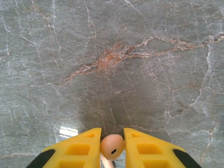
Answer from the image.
width of the pink earbud located at (113,146)?
Answer: 16 millimetres.
How far from the camera would you say the pink earbud located at (113,146) is?
(1) 86 millimetres
(2) 47 millimetres
Answer: (1) 86 millimetres
